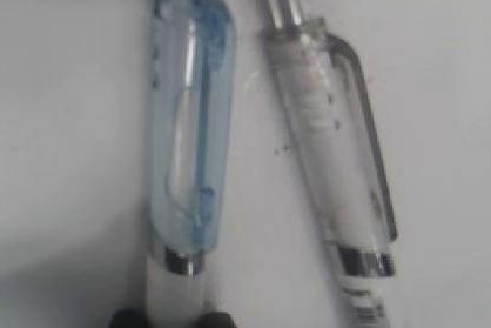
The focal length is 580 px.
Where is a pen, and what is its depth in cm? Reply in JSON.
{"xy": [318, 77], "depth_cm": 10.1}
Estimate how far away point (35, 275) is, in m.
0.11
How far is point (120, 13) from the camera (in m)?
0.10
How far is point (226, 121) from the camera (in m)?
0.11
